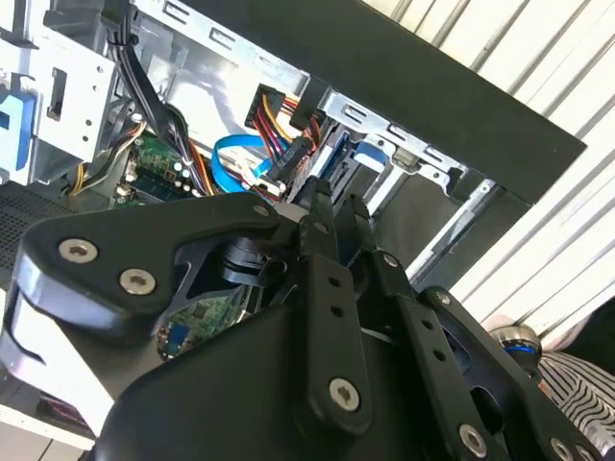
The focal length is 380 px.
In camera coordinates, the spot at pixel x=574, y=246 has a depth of 0.399 m.
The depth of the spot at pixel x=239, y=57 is 0.174 m.
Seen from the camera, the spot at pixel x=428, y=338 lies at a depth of 0.091 m.
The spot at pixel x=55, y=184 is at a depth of 0.388 m.
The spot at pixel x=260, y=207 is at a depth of 0.120 m.
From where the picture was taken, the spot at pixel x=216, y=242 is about 0.101 m away.
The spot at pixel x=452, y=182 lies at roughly 0.203 m from the camera.
